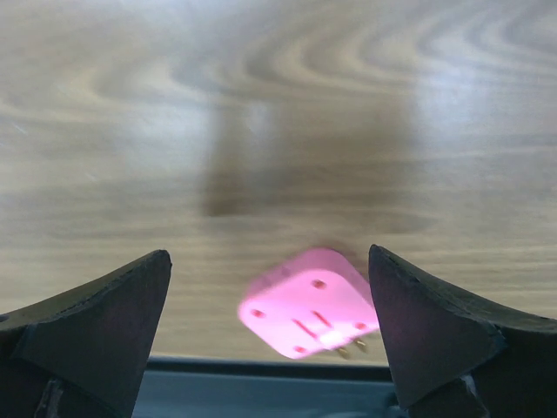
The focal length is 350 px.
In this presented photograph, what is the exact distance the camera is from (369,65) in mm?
127

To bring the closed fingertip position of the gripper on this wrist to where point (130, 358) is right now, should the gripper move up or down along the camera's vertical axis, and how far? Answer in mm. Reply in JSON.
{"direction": "down", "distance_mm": 29}

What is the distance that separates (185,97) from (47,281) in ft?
0.517

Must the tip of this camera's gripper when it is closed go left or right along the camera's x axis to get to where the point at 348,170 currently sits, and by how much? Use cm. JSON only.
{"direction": "right", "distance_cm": 3.5}

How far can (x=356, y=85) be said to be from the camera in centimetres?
13.1

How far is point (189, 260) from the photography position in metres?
0.190

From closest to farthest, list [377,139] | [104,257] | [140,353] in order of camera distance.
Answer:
[140,353] → [377,139] → [104,257]

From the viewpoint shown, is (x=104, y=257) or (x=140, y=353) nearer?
(x=140, y=353)

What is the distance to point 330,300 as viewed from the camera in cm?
17.2

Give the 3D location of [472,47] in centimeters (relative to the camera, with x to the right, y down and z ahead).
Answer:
(6.8, -5.8, 12.0)

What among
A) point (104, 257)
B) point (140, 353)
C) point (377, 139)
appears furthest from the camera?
point (104, 257)

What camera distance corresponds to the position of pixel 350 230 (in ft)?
0.549

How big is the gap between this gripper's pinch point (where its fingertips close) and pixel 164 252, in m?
0.045

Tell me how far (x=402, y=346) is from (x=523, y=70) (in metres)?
0.106

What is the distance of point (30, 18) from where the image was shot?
130mm

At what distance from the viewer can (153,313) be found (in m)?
0.133

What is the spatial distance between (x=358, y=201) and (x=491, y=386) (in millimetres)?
103

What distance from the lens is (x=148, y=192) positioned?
168mm

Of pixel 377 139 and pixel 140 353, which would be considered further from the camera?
pixel 377 139

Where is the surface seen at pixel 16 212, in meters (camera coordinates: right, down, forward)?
(-0.143, 0.000, 0.184)

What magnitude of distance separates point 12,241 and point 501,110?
0.255m

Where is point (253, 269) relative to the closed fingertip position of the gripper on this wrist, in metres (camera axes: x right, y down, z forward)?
(-0.009, 0.012, 0.039)

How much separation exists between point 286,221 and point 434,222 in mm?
69

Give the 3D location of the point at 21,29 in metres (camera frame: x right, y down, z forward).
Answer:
(-0.101, -0.071, 0.133)

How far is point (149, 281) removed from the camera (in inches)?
5.12

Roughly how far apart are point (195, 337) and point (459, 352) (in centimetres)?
18.9

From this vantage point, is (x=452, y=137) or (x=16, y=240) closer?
(x=452, y=137)
